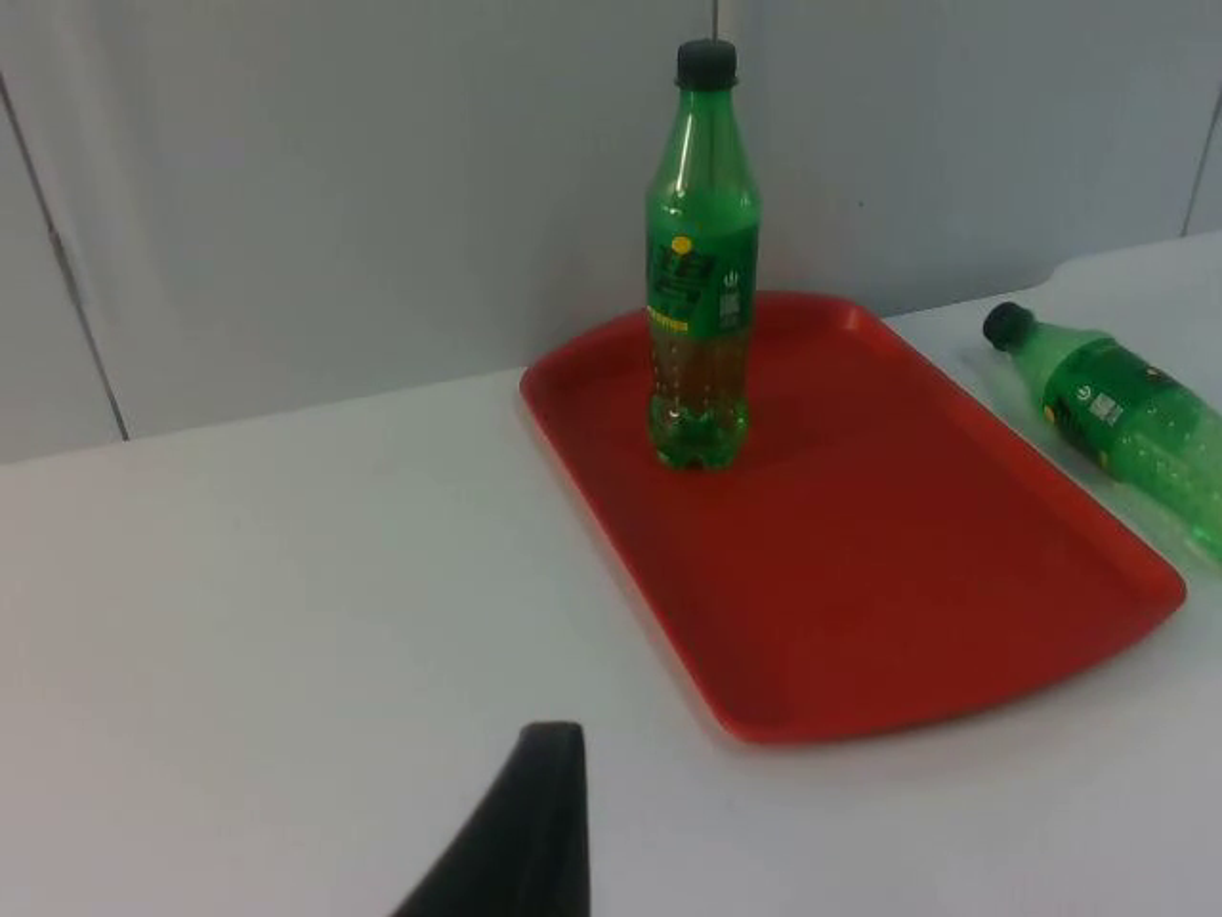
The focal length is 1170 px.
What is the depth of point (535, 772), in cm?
10.3
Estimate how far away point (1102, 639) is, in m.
0.564
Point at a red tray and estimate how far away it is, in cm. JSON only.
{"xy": [888, 568], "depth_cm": 61.4}
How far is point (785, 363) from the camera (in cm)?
78.1
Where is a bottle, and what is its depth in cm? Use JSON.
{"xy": [701, 209], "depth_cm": 58.1}
